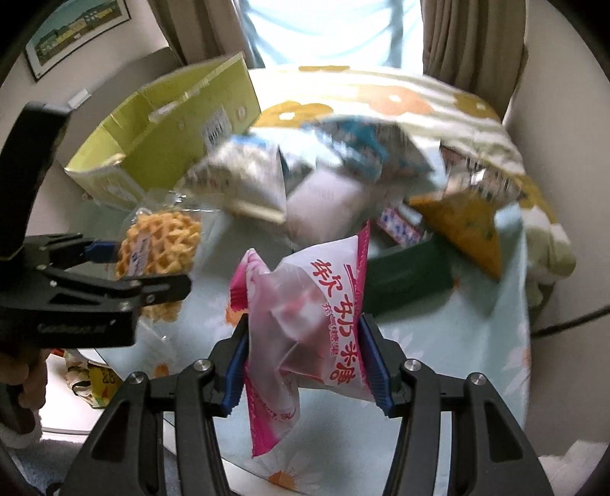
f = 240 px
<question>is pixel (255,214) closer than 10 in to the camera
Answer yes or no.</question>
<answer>Yes</answer>
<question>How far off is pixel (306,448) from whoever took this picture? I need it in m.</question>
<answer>0.138 m</answer>
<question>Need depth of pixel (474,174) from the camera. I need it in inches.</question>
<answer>6.2 in</answer>
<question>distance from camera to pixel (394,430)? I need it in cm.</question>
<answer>13.7 cm</answer>
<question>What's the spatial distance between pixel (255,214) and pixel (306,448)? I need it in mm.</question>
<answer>192 mm</answer>
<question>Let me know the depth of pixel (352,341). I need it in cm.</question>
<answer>9.4 cm</answer>
